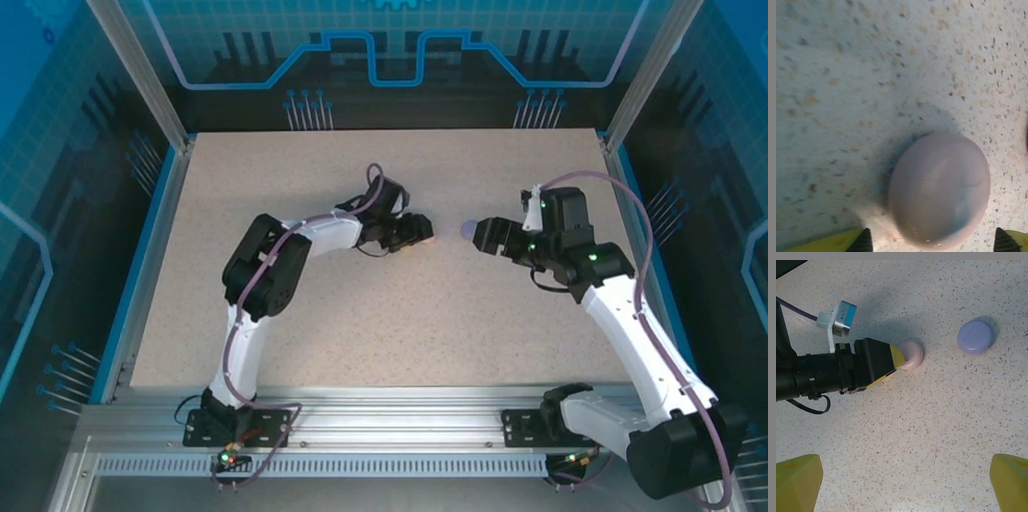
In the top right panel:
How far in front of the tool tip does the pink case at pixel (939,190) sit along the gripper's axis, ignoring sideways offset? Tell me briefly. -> 0.6 centimetres or so.
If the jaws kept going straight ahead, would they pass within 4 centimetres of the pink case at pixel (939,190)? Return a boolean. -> True
